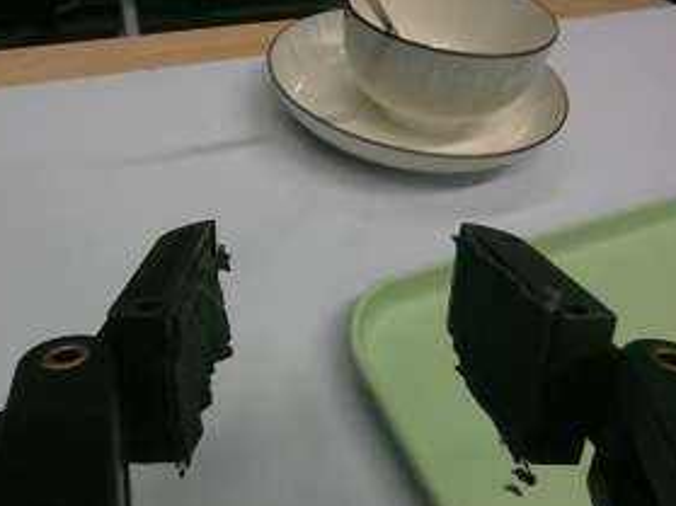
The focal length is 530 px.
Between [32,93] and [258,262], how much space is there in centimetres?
20.0

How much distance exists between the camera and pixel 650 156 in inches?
13.69

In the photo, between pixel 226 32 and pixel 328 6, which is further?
pixel 328 6

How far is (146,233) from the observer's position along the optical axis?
0.241 meters

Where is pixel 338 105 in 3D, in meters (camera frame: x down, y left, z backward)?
(-0.093, 0.001, -0.329)

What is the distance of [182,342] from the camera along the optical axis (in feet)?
0.247

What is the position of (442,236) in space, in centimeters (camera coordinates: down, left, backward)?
(-0.9, -5.1, -26.9)

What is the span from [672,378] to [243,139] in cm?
26.7

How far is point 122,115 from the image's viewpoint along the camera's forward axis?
11.99 inches

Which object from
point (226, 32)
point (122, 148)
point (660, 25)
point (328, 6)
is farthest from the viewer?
point (328, 6)

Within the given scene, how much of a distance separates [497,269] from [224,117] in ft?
0.856

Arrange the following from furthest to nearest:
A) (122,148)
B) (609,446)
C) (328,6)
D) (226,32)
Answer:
(328,6)
(226,32)
(122,148)
(609,446)

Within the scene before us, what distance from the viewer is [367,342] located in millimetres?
211

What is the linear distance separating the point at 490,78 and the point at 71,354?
0.806ft

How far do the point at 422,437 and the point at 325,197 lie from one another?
0.442 ft

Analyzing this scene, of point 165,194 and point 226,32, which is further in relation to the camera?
point 226,32

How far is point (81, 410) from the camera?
0.191 ft

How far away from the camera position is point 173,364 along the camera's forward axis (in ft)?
0.239

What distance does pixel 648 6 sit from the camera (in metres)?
0.602

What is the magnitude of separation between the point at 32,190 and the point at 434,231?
0.672ft

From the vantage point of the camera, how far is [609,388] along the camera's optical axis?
0.247 ft

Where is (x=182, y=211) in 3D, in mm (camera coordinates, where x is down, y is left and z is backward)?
(-21, 77, -255)

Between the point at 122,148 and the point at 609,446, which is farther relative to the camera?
the point at 122,148
